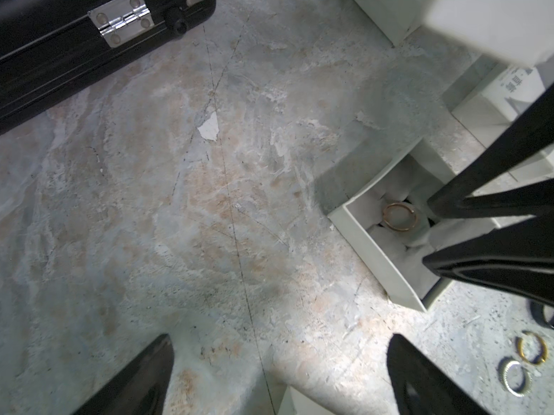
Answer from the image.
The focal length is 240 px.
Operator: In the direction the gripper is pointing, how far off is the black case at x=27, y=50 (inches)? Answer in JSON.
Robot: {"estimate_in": 3.7}
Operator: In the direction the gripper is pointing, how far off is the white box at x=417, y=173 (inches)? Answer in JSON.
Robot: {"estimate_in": 3.6}
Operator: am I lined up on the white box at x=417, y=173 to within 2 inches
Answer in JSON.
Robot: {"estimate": false}
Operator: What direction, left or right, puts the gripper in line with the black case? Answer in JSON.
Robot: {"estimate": "left"}
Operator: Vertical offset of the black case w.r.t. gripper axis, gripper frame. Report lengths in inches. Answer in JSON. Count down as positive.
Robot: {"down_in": -4.0}
